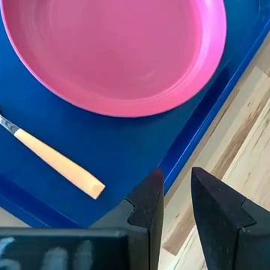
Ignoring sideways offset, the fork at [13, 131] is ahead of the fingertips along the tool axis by 0.147 m.
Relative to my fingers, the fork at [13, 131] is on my left.
